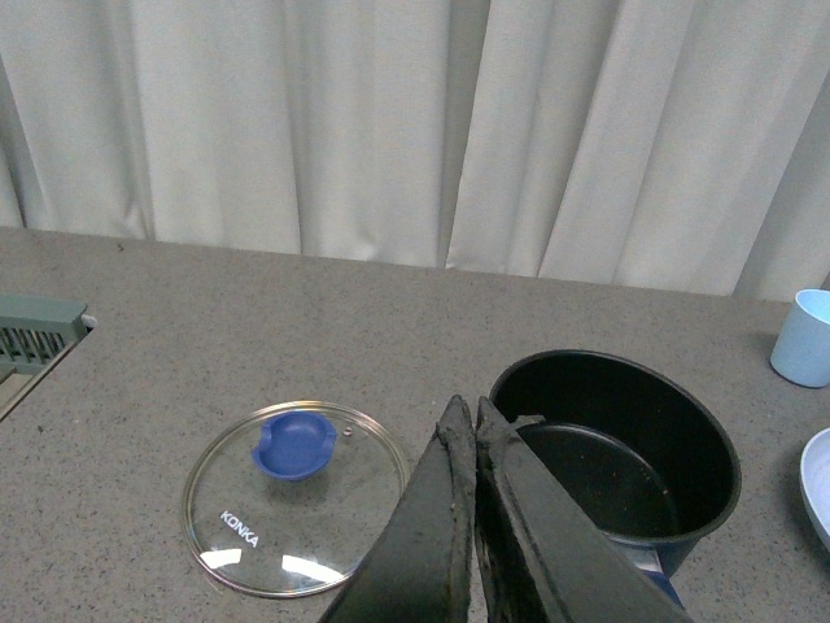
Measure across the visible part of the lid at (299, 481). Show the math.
Real size ≈ 17.0 cm
Endpoints: (226, 584), (352, 408)
Size in pixels = sqrt((352 - 226)^2 + (584 - 408)^2) = 216 px
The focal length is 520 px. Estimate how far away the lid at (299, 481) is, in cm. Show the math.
Distance = focal length * real size / size in pixels = 520 * 17.0 / 216 = 40.9 cm
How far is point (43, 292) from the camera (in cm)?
59.3
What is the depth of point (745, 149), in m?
0.581
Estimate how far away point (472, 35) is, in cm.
55.1
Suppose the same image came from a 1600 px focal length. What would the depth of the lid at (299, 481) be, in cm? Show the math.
Distance = focal length * real size / size in pixels = 1600 * 17.0 / 216 = 125.9 cm
